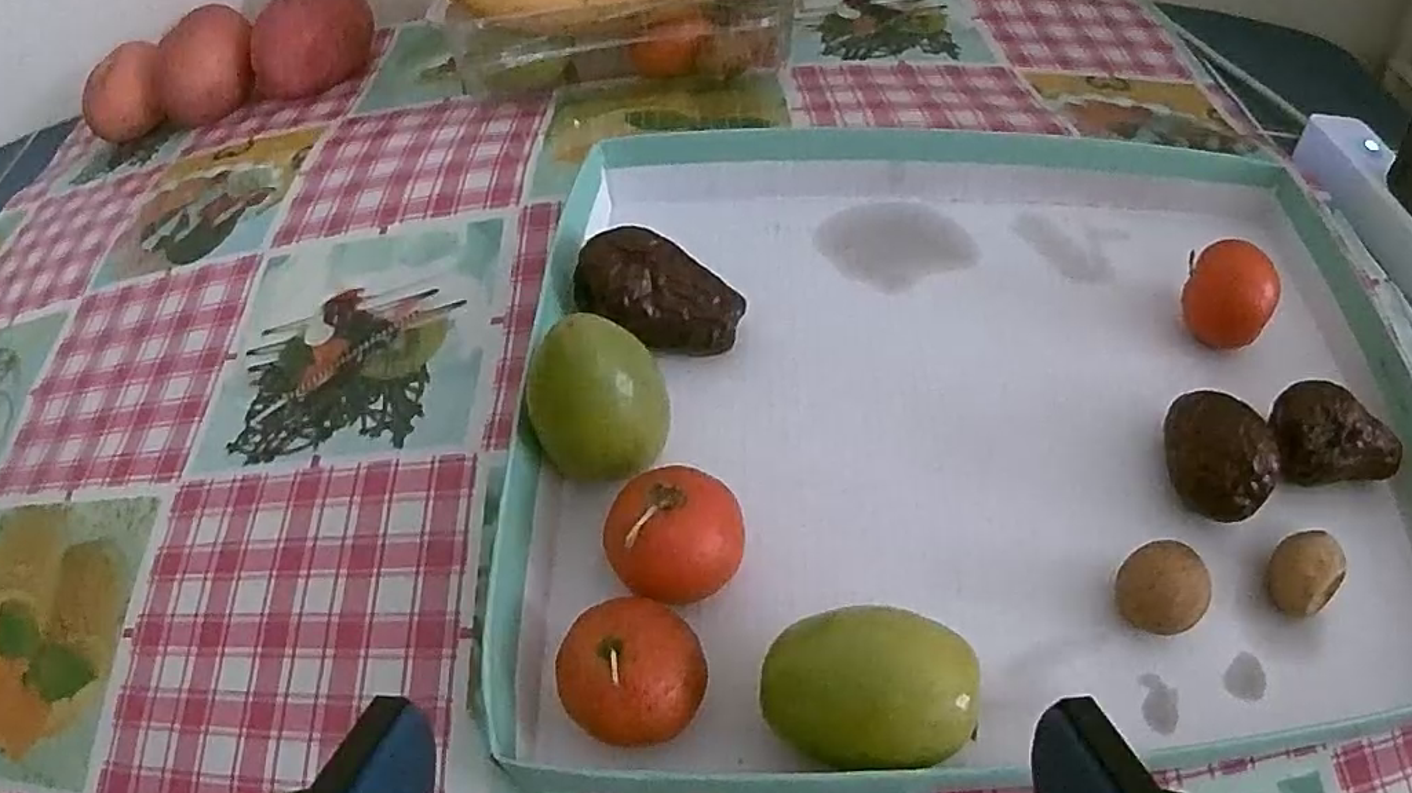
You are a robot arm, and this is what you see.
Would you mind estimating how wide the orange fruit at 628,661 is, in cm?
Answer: I'd estimate 3.5 centimetres.
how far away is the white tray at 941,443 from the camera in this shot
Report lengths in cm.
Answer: 24.9 centimetres, roughly.
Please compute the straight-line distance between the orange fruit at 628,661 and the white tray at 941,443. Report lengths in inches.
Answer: It's about 4.7 inches.
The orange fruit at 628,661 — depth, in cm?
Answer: Estimated at 18.7 centimetres.
